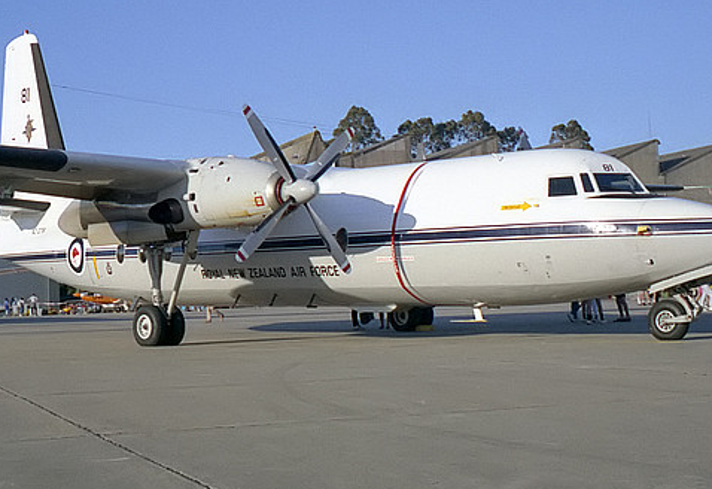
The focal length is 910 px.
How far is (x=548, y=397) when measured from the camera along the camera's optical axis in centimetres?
974

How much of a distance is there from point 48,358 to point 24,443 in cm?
873

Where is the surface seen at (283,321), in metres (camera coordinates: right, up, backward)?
(-2.35, -2.50, -29.45)

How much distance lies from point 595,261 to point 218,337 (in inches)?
355

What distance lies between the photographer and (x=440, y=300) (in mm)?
17210

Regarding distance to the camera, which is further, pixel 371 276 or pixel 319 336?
pixel 319 336

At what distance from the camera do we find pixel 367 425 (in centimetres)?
807

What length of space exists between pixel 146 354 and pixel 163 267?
13.4 feet

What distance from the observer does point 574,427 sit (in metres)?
7.87

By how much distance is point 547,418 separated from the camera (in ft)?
27.5

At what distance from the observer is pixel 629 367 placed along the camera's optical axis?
12.4m

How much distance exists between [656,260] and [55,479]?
37.7ft

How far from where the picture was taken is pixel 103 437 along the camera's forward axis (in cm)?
761

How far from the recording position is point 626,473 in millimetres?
6099

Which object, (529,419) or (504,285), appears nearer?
(529,419)

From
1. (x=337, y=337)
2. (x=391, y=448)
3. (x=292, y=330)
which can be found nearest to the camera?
(x=391, y=448)

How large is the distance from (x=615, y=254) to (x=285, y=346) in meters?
6.32

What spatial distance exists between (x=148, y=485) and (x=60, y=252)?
54.7 feet

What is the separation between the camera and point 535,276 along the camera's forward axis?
15897mm

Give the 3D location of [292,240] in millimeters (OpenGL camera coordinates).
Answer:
(-1264, 74, -18040)

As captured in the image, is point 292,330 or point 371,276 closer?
point 371,276

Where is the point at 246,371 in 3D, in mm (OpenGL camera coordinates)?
(-1532, -1781, -12646)

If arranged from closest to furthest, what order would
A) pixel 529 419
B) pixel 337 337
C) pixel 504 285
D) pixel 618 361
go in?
pixel 529 419
pixel 618 361
pixel 504 285
pixel 337 337
